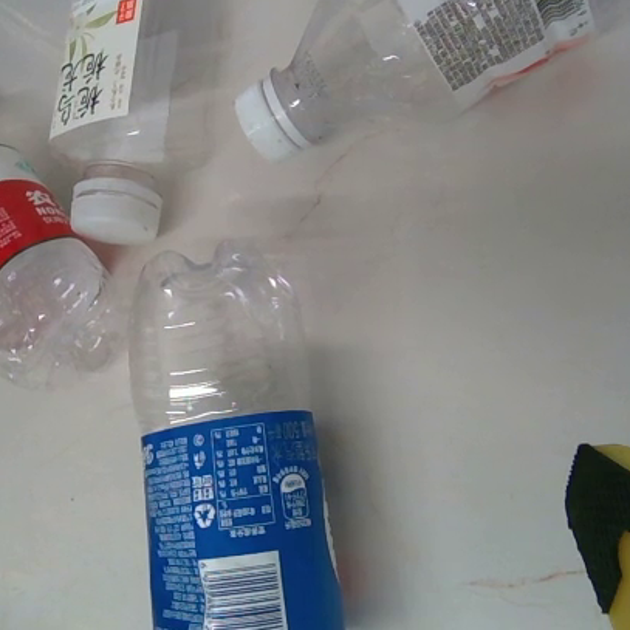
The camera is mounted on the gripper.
1. Suppose the image is mirrored across its horizontal midline. Is the white-label bottle at column 123, row 41 then right or left of centre?
left
2. If depth is the z coordinate along the optical axis, pointing away from the lens, is the depth of the blue-label bottle at column 231, row 493 lower than that of the white-label bottle at column 123, row 41?
yes
3. Suppose the blue-label bottle at column 231, row 493 and the white-label bottle at column 123, row 41 switched positions. On which side of the white-label bottle at column 123, row 41 would the blue-label bottle at column 231, row 493 then be, right or left?
left
4. In a depth image where larger numbers mean farther from the camera, which would have the smaller value, the white-label bottle at column 123, row 41 or the blue-label bottle at column 231, row 493?
the blue-label bottle
